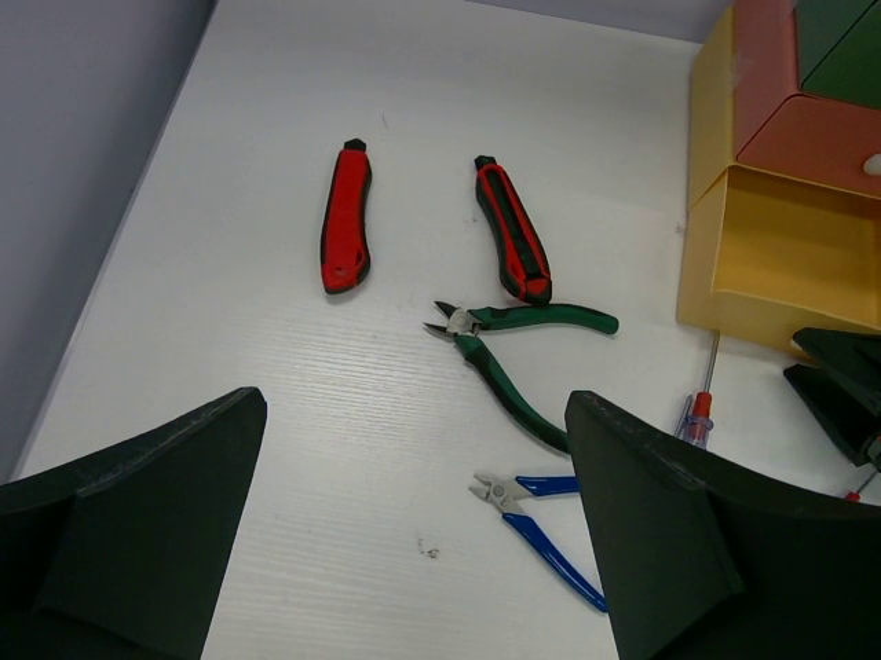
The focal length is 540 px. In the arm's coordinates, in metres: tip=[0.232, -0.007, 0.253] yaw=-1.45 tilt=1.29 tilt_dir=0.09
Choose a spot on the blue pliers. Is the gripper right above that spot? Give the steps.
Blue pliers: pixel (540, 538)
Going straight down, the gripper lands at: (393, 503)
Gap right in the image: about 0.101 m
Gap up in the image: about -0.023 m
Image right, in the arm's axes = (cos(yaw), sin(yaw)) = (cos(-1.45), sin(-1.45)) = (0.121, -0.993)
Image up, in the arm's axes = (-sin(yaw), cos(yaw)) = (0.993, 0.121)
Move = gap right * image right + gap up * image up = 0.101 * (0.121, -0.993) + (-0.023) * (0.993, 0.121) = (-0.011, -0.103) m
New position = tip + move = (0.232, -0.007) + (-0.011, -0.103) = (0.221, -0.110) m
Length of the move = sqrt((-0.011)^2 + (-0.103)^2) = 0.104 m
Lined up (within 0.02 m)? 0.104 >= 0.02, so no
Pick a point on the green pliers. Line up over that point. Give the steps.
Green pliers: pixel (544, 319)
Going straight down, the gripper lands at: (393, 503)
Gap right in the image: about 0.115 m
Gap up in the image: about 0.141 m
Image right, in the arm's axes = (cos(yaw), sin(yaw)) = (cos(-1.45), sin(-1.45)) = (0.121, -0.993)
Image up, in the arm's axes = (-sin(yaw), cos(yaw)) = (0.993, 0.121)
Move = gap right * image right + gap up * image up = 0.115 * (0.121, -0.993) + 0.141 * (0.993, 0.121) = (0.154, -0.097) m
New position = tip + move = (0.232, -0.007) + (0.154, -0.097) = (0.386, -0.104) m
Length of the move = sqrt(0.154^2 + (-0.097)^2) = 0.182 m
Already lined up (within 0.02 m)? 0.182 >= 0.02, so no
